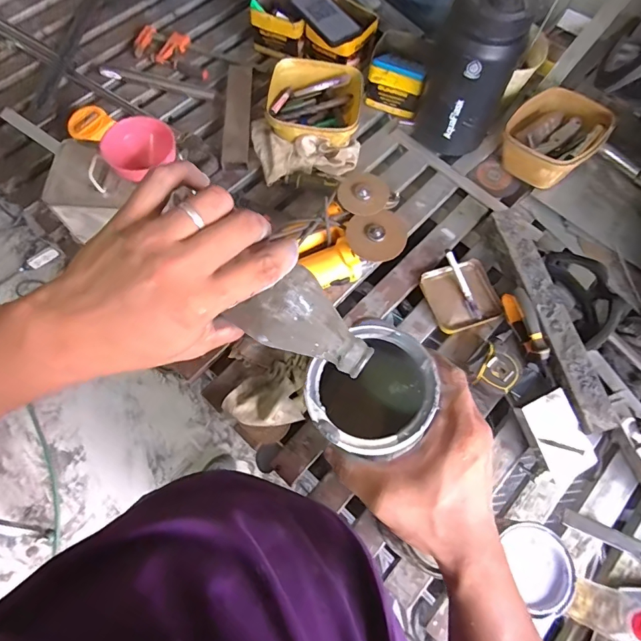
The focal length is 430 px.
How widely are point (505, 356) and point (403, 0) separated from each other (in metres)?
0.806

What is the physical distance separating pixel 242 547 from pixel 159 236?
247 mm

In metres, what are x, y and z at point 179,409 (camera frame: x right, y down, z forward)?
(-0.498, 0.316, 1.520)

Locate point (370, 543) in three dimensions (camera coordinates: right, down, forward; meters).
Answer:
(0.071, 0.319, 0.615)

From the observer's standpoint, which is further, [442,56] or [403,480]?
[442,56]

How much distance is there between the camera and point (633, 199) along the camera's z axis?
82.7cm

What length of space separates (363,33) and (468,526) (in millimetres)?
896

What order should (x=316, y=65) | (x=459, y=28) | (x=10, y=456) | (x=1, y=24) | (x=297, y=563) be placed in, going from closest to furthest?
(x=297, y=563) → (x=459, y=28) → (x=316, y=65) → (x=1, y=24) → (x=10, y=456)

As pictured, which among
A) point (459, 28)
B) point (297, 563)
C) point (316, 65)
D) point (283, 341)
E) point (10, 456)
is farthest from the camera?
point (10, 456)

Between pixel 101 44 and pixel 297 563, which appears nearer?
pixel 297 563

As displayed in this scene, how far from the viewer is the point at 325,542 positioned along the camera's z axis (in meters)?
0.398

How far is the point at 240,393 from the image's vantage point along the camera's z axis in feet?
2.188

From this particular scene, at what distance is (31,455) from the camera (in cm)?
144.0

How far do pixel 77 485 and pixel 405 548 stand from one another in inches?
52.06

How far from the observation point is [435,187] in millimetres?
836

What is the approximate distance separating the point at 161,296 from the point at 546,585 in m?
0.550

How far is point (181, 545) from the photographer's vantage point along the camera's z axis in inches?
13.13

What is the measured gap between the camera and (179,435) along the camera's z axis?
4.847 feet

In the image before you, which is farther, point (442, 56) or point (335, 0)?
point (335, 0)

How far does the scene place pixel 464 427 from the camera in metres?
0.311

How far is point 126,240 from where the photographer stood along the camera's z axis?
25.2cm

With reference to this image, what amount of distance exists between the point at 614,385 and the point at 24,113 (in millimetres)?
1208

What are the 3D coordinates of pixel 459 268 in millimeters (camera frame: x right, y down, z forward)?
(245, -91, 755)
